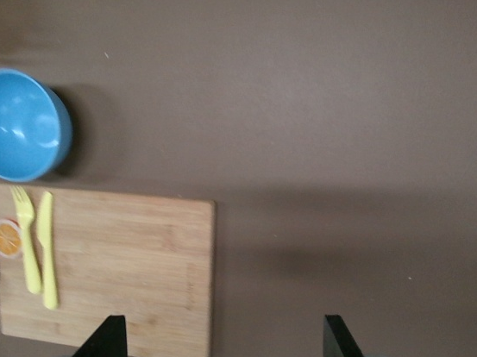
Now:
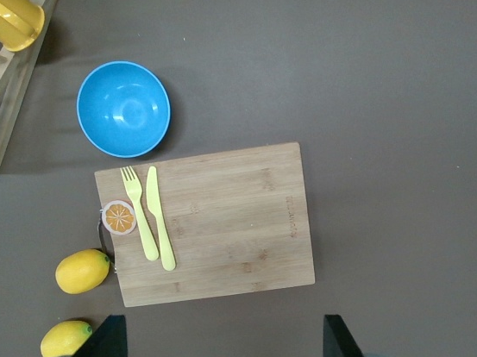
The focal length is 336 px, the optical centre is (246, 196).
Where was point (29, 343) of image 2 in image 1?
out of view
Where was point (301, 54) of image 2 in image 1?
[236, 98]
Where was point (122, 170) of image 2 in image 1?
[12, 189]
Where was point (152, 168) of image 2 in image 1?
[47, 194]
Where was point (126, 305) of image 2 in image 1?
[3, 332]
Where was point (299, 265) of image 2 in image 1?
[191, 342]
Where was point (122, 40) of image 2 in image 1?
[40, 44]
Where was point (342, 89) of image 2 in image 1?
[279, 150]
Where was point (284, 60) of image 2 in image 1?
[214, 102]
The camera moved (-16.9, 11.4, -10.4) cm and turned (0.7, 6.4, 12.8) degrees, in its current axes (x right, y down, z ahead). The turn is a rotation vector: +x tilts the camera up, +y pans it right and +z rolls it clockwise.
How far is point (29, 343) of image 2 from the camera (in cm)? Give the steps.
Same point in image 1: out of view, so can't triangulate
Depth by eye ≈ 60.1 cm
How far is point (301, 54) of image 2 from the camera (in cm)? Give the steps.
Same point in image 1: (236, 98)
Lens distortion: small
Corrected for the turn = (236, 98) rotated by (-0.7, -6.4, -12.8) degrees = (177, 110)
Parallax in x = 177 - 301 = -124 px
Pixels from centre = 177 - 246 = -69 px
Depth = (focal length · move right - pixels from centre · move ahead) / parallax = (336 · (-16.9) - (-69) · (-10.4)) / (-124) = (-5678.4 - 717.6) / (-124) = -6396 / (-124) = 51.6 cm
